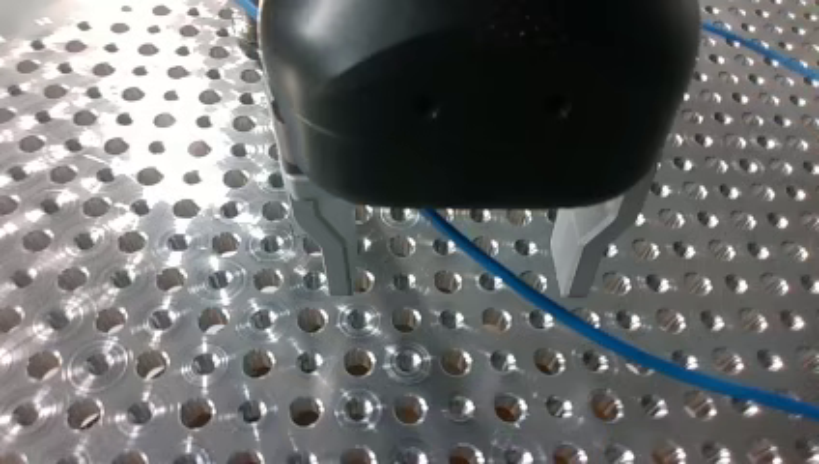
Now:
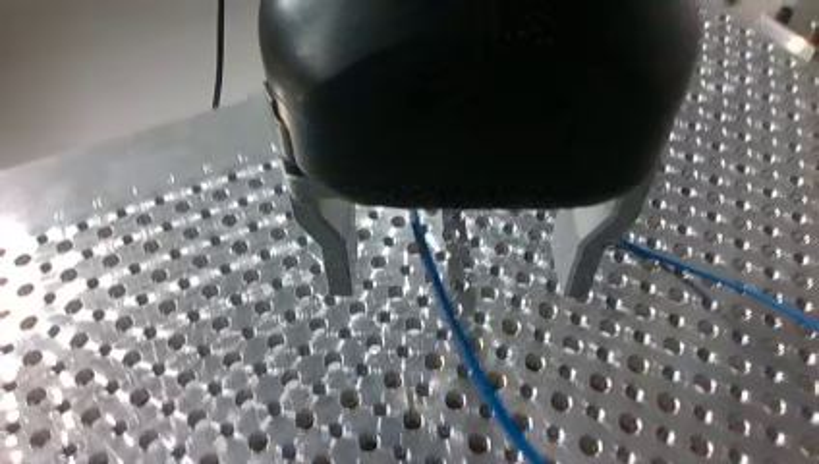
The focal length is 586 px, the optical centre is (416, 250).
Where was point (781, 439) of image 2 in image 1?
[713, 223]
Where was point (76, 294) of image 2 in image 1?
out of view
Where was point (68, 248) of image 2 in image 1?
out of view
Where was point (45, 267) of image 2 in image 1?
out of view
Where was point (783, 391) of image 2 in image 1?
[696, 178]
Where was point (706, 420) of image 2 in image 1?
[637, 225]
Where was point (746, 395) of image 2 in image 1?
[665, 191]
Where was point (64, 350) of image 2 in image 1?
out of view
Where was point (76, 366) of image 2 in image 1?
out of view
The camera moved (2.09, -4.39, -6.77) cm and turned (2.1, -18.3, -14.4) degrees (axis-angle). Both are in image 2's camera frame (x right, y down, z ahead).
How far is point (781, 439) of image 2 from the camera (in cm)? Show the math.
In image 1: (713, 223)
Lens distortion: small
With the camera's turn undone = (713, 223) rotated by (-2.1, 18.3, 14.4) degrees = (998, 363)
Shift in x = 998 − 781 = 217 px
Pixels from centre = 998 − 416 = 582 px
Depth = (focal length × move right − pixels from centre × move ahead) / shift = (586 × 2.09 − 582 × (-6.77)) / 217 = (1224.74 − (-3940.14)) / 217 = 5164.88 / 217 = 23.8 cm
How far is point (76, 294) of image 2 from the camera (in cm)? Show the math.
In image 1: out of view, so can't triangulate
Estimated depth ≈ 28.3 cm
